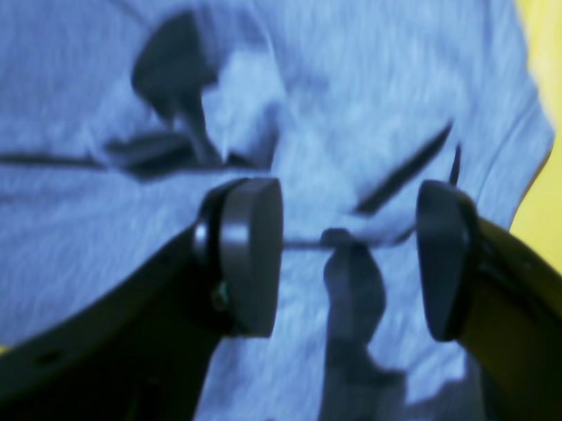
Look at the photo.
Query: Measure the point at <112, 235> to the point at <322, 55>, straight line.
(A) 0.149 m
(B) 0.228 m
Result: A
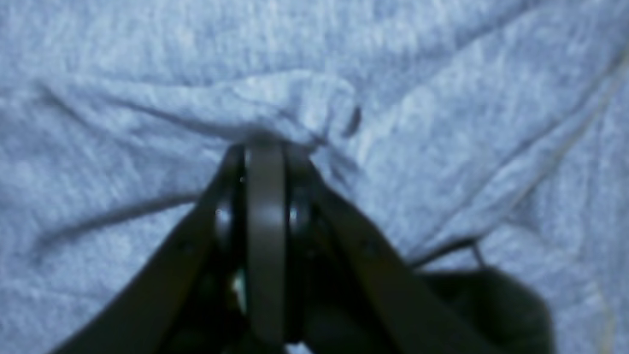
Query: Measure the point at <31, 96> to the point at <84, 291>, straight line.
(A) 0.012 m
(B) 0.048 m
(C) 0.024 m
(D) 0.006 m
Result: B
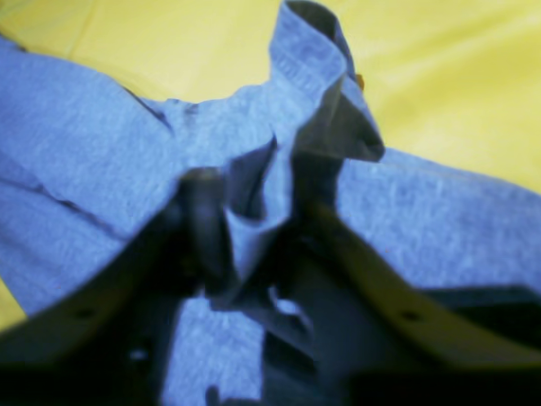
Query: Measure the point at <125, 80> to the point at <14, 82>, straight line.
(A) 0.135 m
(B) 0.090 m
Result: A
